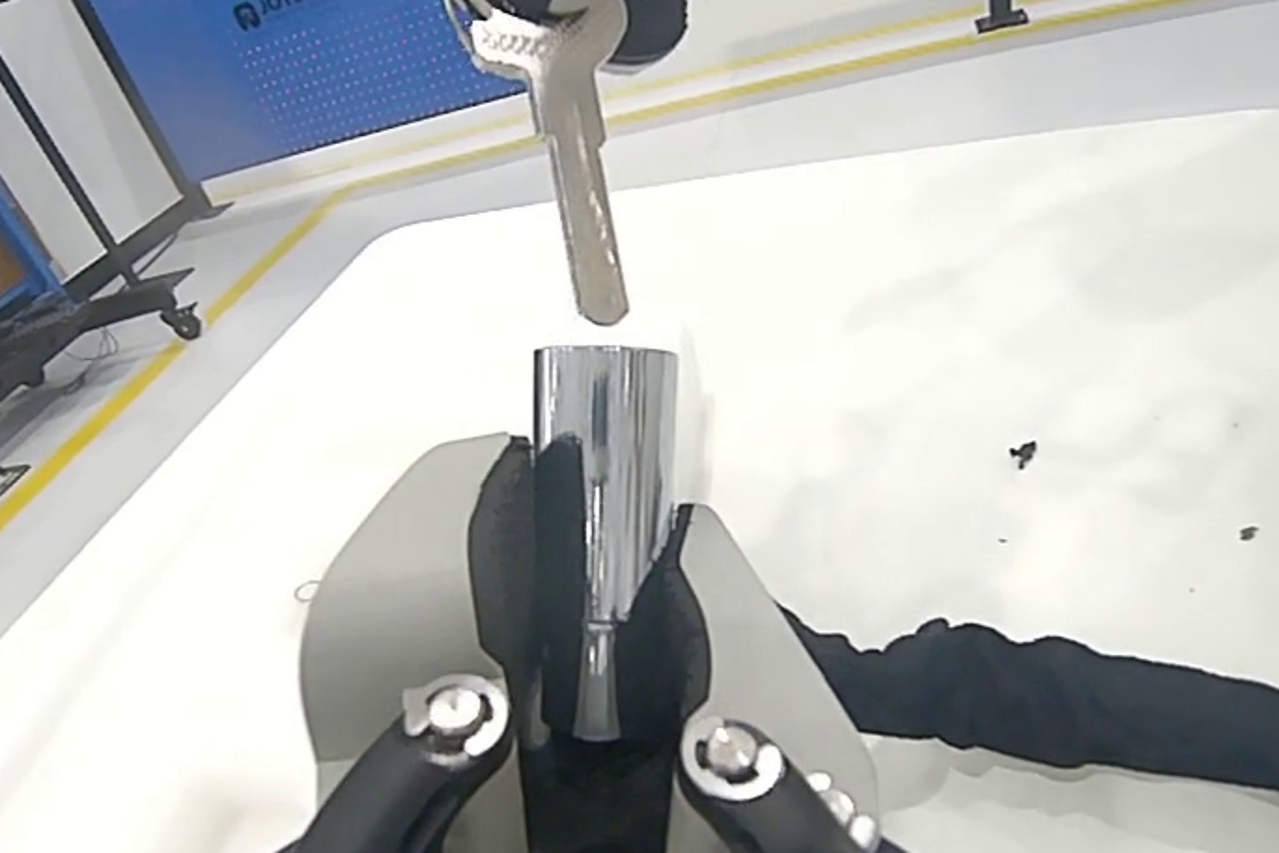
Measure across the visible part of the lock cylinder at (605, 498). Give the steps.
Actual size ≈ 5.1 cm
Edges: (605, 344), (605, 728)
Size in pixels = 728 - 344 = 384 px
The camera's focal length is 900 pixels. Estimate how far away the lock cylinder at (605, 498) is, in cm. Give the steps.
Distance = focal length · actual size / size in pixels = 900 · 5.1 / 384 = 12.0 cm
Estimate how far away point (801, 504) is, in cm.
32.6
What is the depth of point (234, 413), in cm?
49.1
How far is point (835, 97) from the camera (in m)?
2.467
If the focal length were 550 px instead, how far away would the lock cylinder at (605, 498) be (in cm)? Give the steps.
Distance = focal length · actual size / size in pixels = 550 · 5.1 / 384 = 7.3 cm
